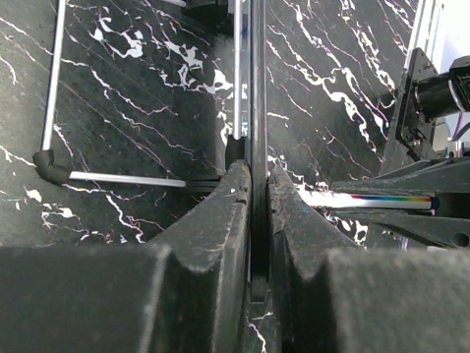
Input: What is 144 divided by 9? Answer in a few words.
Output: It is 16
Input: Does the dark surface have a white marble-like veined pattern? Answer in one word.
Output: Yes
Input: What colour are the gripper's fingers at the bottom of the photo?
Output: Black or dark grey
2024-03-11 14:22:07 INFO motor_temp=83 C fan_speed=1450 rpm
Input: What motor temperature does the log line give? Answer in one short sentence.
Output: The log line gives a motor temperature of 83 C.
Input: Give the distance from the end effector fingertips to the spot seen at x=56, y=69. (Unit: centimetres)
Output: 20
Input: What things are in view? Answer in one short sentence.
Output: There are dark gripper fingers, thin silver rods with black joints, a long dark rod, and a black mechanical part on a marbled surface.
